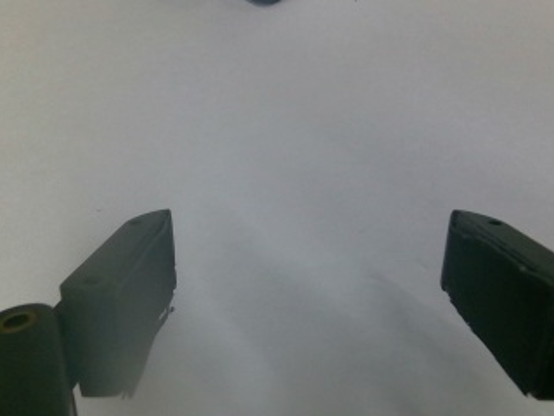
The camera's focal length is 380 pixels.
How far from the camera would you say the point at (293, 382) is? ~11.2 cm.
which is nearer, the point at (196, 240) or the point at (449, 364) The point at (449, 364).
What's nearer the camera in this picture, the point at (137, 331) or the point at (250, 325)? The point at (137, 331).
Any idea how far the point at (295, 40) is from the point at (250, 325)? ~14.3 cm.
